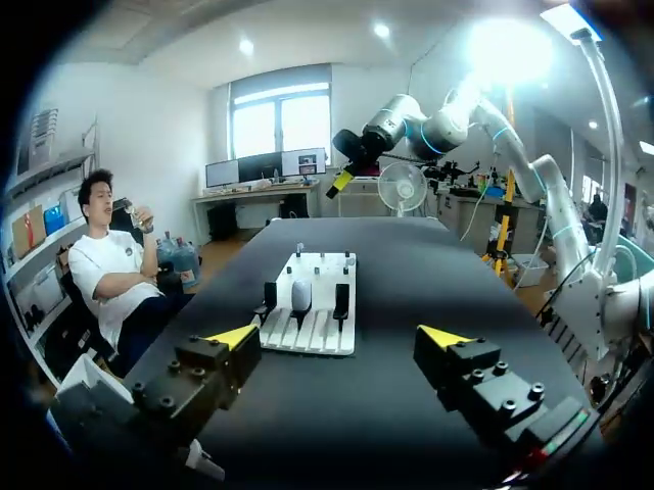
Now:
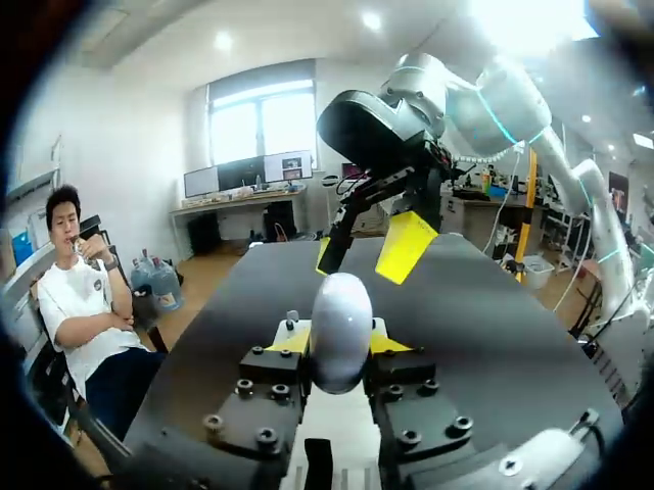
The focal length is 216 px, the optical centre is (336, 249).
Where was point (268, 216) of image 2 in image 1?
[284, 207]
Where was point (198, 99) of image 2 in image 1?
[220, 96]
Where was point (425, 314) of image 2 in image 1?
[384, 255]
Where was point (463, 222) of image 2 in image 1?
[457, 216]
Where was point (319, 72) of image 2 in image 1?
[335, 76]
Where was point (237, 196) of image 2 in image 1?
[256, 187]
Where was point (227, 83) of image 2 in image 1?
[248, 82]
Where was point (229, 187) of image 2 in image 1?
[248, 179]
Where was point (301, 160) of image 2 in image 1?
[316, 157]
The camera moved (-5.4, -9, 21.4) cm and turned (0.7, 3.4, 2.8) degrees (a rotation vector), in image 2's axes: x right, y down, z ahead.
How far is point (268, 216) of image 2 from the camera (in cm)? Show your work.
Match in image 1: (284, 207)
Lens distortion: small
Corrected for the turn = (284, 207) rotated by (-0.7, -3.4, -2.8) degrees = (268, 212)
Shift in y = 212 - 216 = -4 px, too small to triangulate
Depth ≈ 219.2 cm
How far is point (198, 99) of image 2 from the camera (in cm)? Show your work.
Match in image 1: (220, 96)
Lens distortion: too large to triangulate
Depth ≈ 209.1 cm
